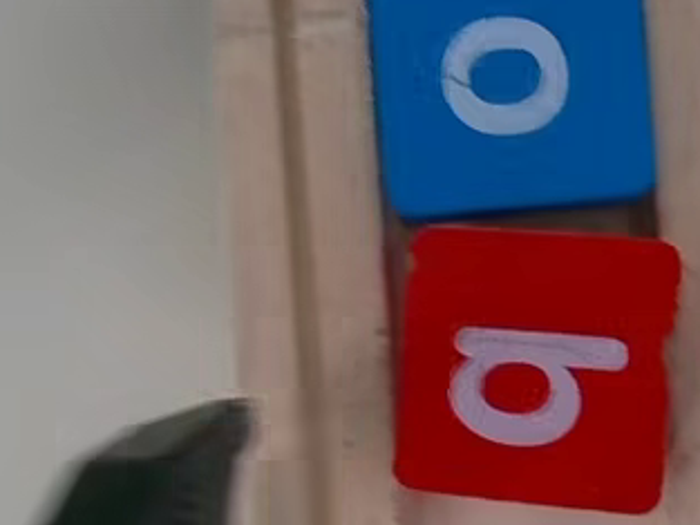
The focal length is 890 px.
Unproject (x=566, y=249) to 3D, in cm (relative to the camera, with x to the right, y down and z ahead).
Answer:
(2.4, -0.2, 9.6)

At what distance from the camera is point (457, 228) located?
9.9 centimetres

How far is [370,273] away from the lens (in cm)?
10.9

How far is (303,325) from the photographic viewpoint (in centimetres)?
11.0

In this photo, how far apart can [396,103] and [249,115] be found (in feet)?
0.07

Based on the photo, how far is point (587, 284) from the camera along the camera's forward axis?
3.75 inches

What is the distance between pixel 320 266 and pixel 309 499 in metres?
0.03

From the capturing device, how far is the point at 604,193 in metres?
0.10

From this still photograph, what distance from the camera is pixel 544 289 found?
0.317 ft

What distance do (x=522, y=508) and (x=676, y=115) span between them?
0.163ft

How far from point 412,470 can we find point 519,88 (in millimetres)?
45

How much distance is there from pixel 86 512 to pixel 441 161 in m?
0.05

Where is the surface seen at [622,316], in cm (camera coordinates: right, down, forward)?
(3.0, 0.6, 9.4)

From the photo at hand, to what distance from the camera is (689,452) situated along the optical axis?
10.0cm

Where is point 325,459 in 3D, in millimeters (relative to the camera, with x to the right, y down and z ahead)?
(-3, 24, 108)

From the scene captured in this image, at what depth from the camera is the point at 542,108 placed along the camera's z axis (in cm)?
10.0

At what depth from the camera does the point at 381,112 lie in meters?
0.10

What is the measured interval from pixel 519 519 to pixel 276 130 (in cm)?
5.5
